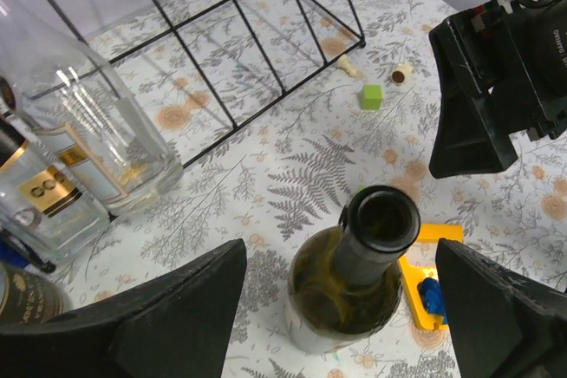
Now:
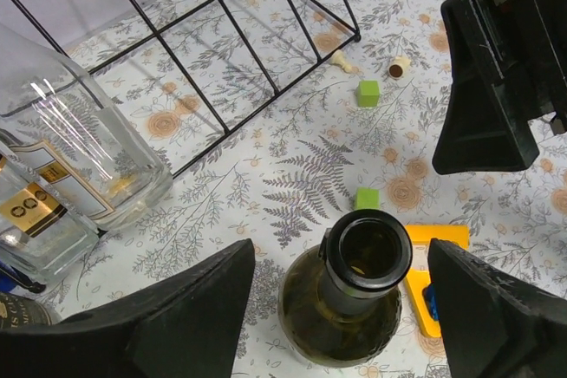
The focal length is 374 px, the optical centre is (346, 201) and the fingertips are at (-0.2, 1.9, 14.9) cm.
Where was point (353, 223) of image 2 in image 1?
[371, 195]
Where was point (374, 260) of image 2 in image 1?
[386, 231]
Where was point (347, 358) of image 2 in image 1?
[350, 332]
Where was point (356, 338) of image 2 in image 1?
[360, 313]
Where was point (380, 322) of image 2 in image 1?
[382, 300]
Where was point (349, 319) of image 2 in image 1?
[357, 291]
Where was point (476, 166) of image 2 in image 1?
[465, 169]
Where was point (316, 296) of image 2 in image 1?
[327, 271]
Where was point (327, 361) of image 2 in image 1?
[332, 334]
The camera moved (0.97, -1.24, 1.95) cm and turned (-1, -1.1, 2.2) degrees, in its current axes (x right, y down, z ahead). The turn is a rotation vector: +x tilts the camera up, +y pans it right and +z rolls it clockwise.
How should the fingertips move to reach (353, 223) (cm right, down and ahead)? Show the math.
Match in image 1: (371, 195)
Lens distortion: small
Corrected for the turn = (371, 195) rotated by (1, 1.1, -2.2) degrees = (378, 187)
Shift in y = 187 − 223 = -36 px
Pixels from centre = 187 − 201 = -14 px
Depth = (focal length × move down − pixels from centre × move ahead) ÷ shift = (374 × (-1.24) − (-14) × 1.95) ÷ (-36) = (-463.76 − (-27.3)) ÷ (-36) = -436.46 ÷ (-36) = 12.1 cm
Right of the camera = (x − centre x) × depth ÷ focal length = (353 − 346) × 12.1 ÷ 374 = 0.2 cm
Down from the camera = (y − centre y) × depth ÷ focal length = (223 − 201) × 12.1 ÷ 374 = 0.7 cm
From the fingertips = (right, down, depth) − fingertips = (0.2, 0.7, 12.1) − (-0.2, 1.9, 14.9) = (0.4, -1.2, -2.8) cm
If I closed now, would that point be between the fingertips? no
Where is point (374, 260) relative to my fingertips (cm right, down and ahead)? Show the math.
Match in image 1: (386, 231)
Lens distortion: small
Corrected for the turn = (386, 231) rotated by (1, 1.1, -2.2) degrees = (394, 223)
Shift in y = 223 − 260 = -37 px
Pixels from centre = 223 − 201 = 22 px
Depth = (focal length × move down − pixels from centre × move ahead) ÷ shift = (374 × (-1.24) − 22 × 1.95) ÷ (-37) = (-463.76 − 42.9) ÷ (-37) = -506.66 ÷ (-37) = 13.7 cm
Right of the camera = (x − centre x) × depth ÷ focal length = (374 − 346) × 13.7 ÷ 374 = 1.0 cm
Down from the camera = (y − centre y) × depth ÷ focal length = (260 − 201) × 13.7 ÷ 374 = 2.2 cm
From the fingertips = (right, down, depth) − fingertips = (1.0, 2.2, 13.7) − (-0.2, 1.9, 14.9) = (1.2, 0.3, -1.2) cm
If I closed now, would that point be between the fingertips? yes
